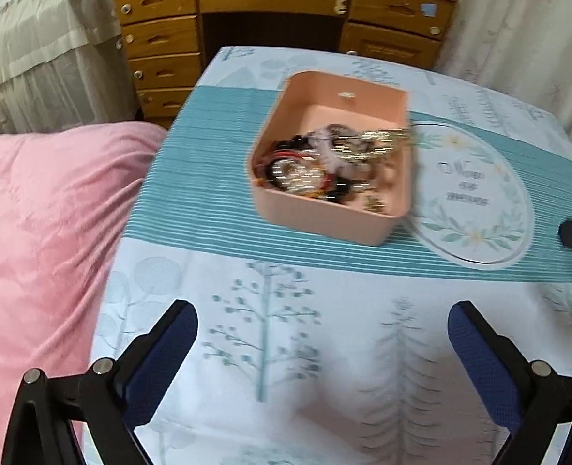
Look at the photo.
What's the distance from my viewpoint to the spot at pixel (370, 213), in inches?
roughly 8.0 inches
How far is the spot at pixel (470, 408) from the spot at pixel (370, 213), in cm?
roughly 17.5 centimeters
